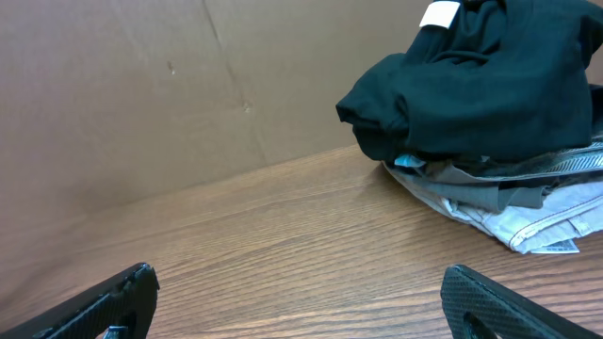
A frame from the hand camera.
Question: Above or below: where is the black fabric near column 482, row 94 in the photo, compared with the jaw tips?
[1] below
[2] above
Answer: 2

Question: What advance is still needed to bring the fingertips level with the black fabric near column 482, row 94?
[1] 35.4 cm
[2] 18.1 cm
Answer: 2

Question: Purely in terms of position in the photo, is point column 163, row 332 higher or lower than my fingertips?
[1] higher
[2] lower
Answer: 2

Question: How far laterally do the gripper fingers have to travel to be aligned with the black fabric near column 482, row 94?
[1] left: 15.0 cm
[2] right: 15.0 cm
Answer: 2

